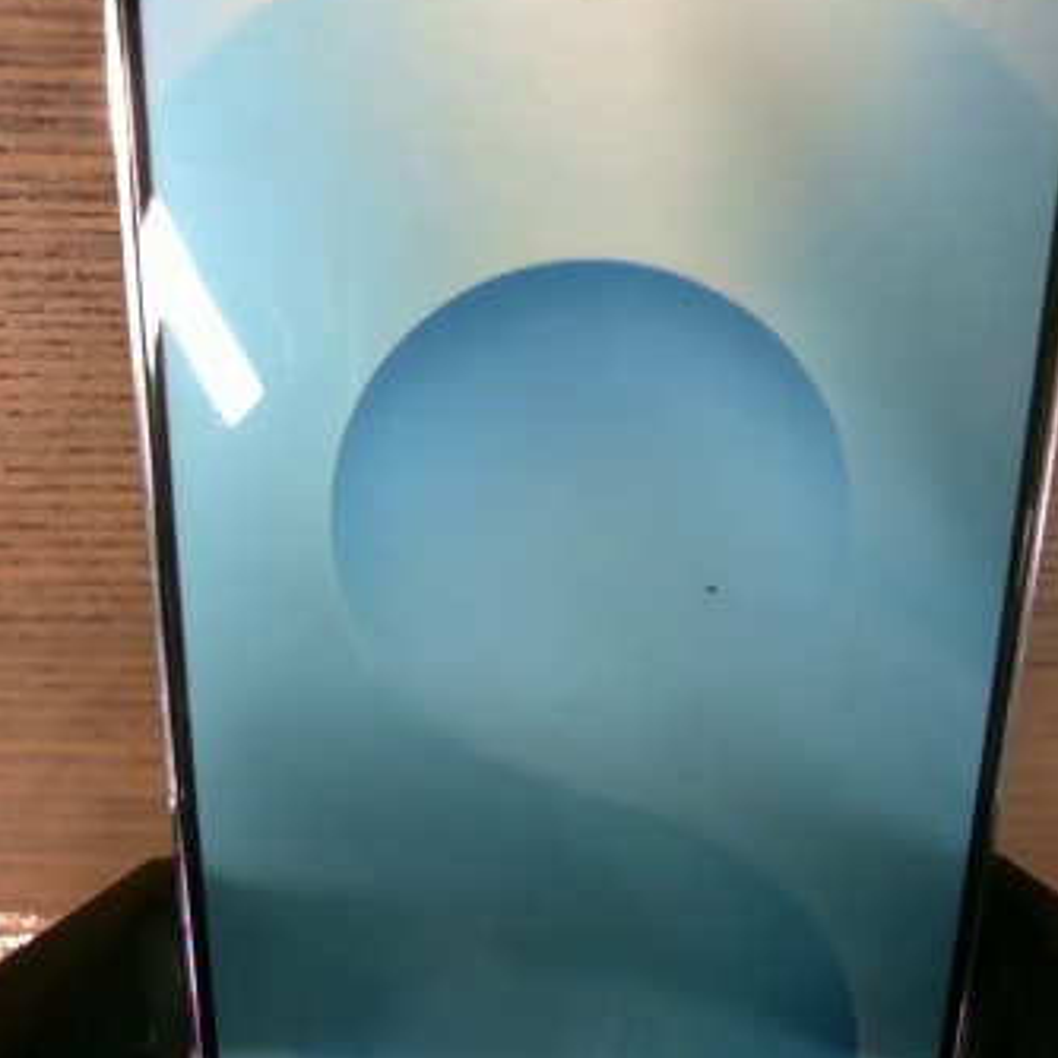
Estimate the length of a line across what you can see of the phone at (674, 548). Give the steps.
True size ≈ 7.3 cm
Opposite edges: (153, 548), (1034, 548)
Apparent size = 1034 - 153 = 881 px
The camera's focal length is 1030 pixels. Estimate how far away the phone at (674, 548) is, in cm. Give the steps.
Depth = focal length * true size / apparent size = 1030 * 7.3 / 881 = 8.5 cm
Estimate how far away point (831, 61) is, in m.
0.076
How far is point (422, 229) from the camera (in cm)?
7.9
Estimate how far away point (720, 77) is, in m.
0.076
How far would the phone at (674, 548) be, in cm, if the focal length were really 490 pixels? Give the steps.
Depth = focal length * true size / apparent size = 490 * 7.3 / 881 = 4.1 cm
